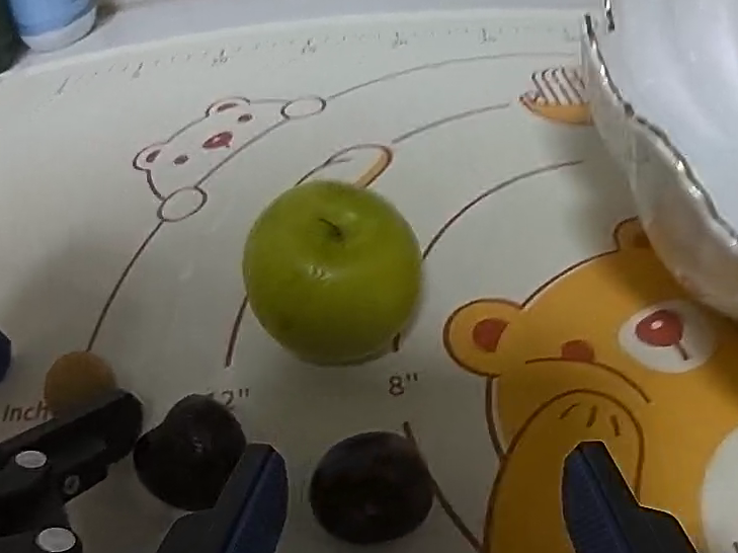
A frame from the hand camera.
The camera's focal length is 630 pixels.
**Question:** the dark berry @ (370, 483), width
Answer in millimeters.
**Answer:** about 28 mm

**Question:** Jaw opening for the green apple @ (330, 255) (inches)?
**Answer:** about 1.8 in

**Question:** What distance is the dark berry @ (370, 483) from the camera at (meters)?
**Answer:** about 0.130 m

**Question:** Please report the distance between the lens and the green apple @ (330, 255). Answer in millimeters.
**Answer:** about 151 mm

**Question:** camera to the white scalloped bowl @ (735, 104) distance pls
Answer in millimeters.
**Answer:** about 259 mm

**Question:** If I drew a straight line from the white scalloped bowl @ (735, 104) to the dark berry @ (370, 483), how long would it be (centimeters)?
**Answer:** about 24.3 cm

